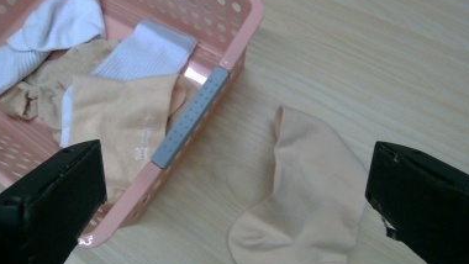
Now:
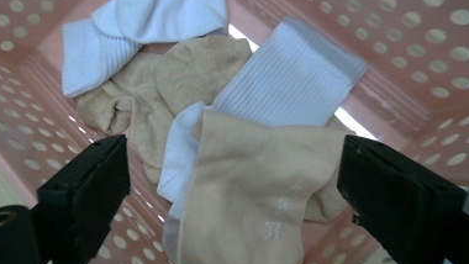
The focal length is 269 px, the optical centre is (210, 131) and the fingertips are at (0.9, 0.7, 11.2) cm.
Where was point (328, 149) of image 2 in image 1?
[163, 87]
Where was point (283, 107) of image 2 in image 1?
[142, 74]
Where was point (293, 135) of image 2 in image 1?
[139, 82]
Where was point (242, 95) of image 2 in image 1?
[111, 70]
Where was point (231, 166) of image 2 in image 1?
[99, 108]
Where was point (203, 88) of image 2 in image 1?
[85, 70]
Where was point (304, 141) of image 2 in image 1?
[146, 85]
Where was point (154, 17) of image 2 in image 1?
[51, 34]
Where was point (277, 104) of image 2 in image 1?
[137, 72]
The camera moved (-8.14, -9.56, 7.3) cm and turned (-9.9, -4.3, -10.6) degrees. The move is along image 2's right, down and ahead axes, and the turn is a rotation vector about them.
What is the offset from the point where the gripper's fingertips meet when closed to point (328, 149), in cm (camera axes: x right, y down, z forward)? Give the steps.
Same point in image 1: (163, 87)
Lens distortion: small
Without the rotation = (163, 87) rotated by (9.9, 4.3, 10.6) degrees = (195, 32)
Disparity in x = 195 − 328 = -133 px
Pixels from centre = 195 − 210 = -15 px
Depth = (focal length × move right − pixels from centre × move ahead) / disparity = (269 × (-8.14) − (-15) × 7.3) / (-133) = (-2189.66 − (-109.5)) / (-133) = -2080.16 / (-133) = 15.6 cm
Right of the camera = (x − centre x) × depth / focal length = (328 − 210) × 15.6 / 269 = 6.8 cm
Down from the camera = (y − centre y) × depth / focal length = (149 − 131) × 15.6 / 269 = 1.0 cm
From the fingertips = (right, down, depth) − fingertips = (6.8, 1.0, 15.6) − (0.9, 0.7, 11.2) = (5.9, 0.3, 4.4) cm
Would the fingertips close on that exact spot? no
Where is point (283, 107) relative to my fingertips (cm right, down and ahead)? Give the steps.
Same point in image 1: (142, 74)
Lens distortion: small
Without the rotation = (142, 74) rotated by (9.9, 4.3, 10.6) degrees = (176, 14)
Disparity in x = 176 − 283 = -107 px
Pixels from centre = 176 − 210 = -34 px
Depth = (focal length × move right − pixels from centre × move ahead) / disparity = (269 × (-8.14) − (-34) × 7.3) / (-107) = (-2189.66 − (-248.2)) / (-107) = -1941.46 / (-107) = 18.1 cm
Right of the camera = (x − centre x) × depth / focal length = (283 − 210) × 18.1 / 269 = 4.9 cm
Down from the camera = (y − centre y) × depth / focal length = (107 − 131) × 18.1 / 269 = -1.6 cm
From the fingertips = (right, down, depth) − fingertips = (4.9, -1.6, 18.1) − (0.9, 0.7, 11.2) = (4.0, -2.3, 6.9) cm
Would the fingertips close on that exact spot? no
